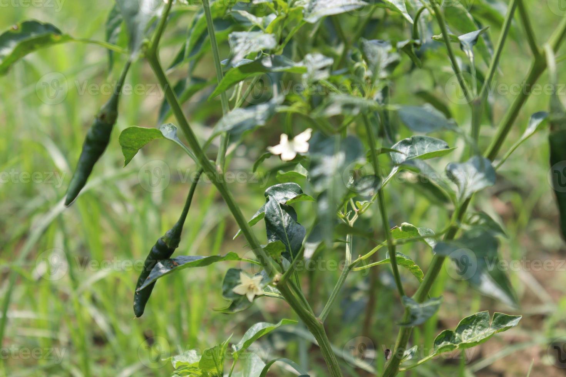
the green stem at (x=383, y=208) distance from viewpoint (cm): 39.0
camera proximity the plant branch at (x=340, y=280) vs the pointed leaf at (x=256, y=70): pointed leaf
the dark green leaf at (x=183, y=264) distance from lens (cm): 40.9
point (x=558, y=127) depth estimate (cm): 36.6
